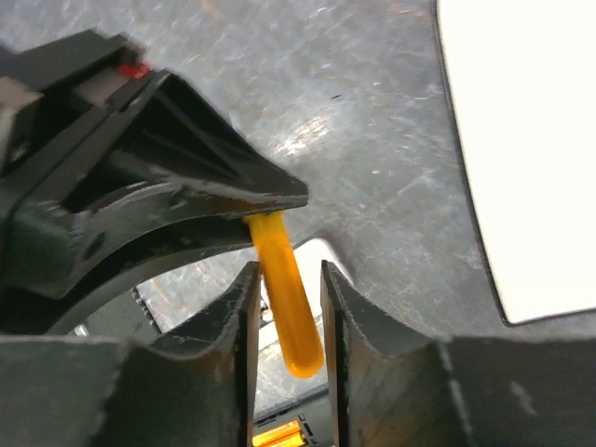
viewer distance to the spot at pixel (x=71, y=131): 87 mm
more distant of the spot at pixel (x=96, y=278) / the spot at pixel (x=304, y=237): the spot at pixel (x=304, y=237)
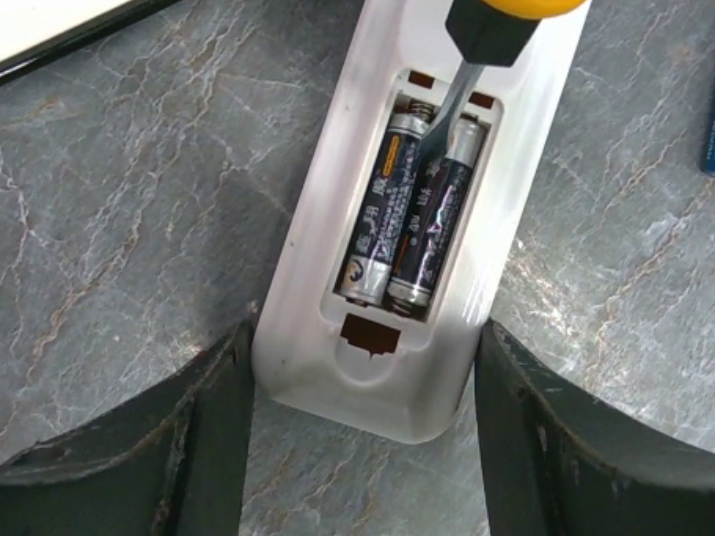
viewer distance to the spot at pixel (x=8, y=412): 151 mm
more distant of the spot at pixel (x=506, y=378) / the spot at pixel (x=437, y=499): the spot at pixel (x=437, y=499)
